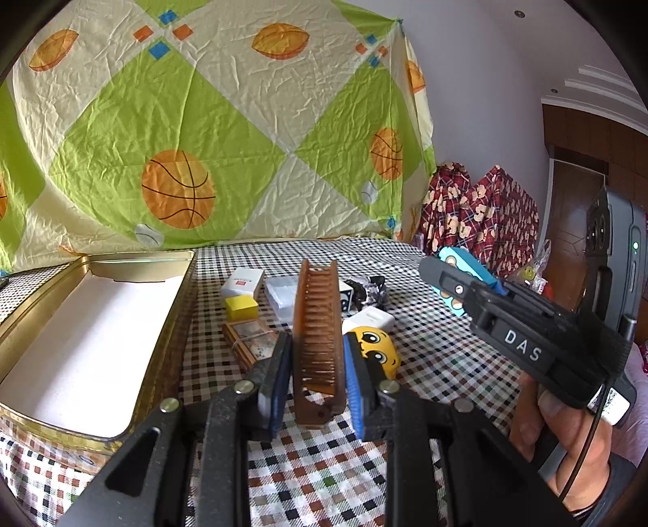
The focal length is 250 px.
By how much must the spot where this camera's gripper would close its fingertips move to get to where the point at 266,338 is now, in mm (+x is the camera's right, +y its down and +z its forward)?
(-43, 19, 78)

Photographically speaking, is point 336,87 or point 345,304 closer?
point 345,304

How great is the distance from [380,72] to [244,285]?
704 mm

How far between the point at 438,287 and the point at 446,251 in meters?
0.026

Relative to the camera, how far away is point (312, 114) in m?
0.486

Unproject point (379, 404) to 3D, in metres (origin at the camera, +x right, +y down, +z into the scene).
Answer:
(0.021, 0.043, 0.074)

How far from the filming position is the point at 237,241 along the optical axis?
0.523 metres

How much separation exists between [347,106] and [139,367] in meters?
0.665

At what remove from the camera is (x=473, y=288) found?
122 mm

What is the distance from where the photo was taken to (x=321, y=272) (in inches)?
5.94

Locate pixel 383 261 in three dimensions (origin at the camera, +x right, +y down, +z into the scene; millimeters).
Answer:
(149, -35, 536)

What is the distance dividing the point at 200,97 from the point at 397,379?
0.551 m

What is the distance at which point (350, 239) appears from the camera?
649 mm

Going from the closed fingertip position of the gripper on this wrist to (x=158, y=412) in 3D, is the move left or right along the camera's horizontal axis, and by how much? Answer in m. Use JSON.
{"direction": "left", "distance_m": 0.051}

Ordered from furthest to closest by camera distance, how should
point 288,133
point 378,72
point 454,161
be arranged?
1. point 454,161
2. point 378,72
3. point 288,133

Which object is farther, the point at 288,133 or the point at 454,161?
the point at 454,161

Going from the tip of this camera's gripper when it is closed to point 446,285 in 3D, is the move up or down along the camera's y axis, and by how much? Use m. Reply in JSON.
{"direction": "up", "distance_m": 0.029}

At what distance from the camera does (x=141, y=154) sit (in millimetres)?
334

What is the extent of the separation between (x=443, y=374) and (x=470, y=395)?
3.5cm

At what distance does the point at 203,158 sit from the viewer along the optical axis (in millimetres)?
406

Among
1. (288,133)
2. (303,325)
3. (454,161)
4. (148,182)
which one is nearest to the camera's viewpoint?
(303,325)

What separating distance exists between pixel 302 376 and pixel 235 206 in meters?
0.450

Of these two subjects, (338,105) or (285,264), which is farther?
(338,105)

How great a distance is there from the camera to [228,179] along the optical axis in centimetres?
45.1

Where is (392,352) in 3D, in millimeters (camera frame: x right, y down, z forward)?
(60, 59, 183)

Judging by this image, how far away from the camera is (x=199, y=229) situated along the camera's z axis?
46.1cm

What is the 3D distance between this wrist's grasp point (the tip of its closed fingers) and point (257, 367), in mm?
44
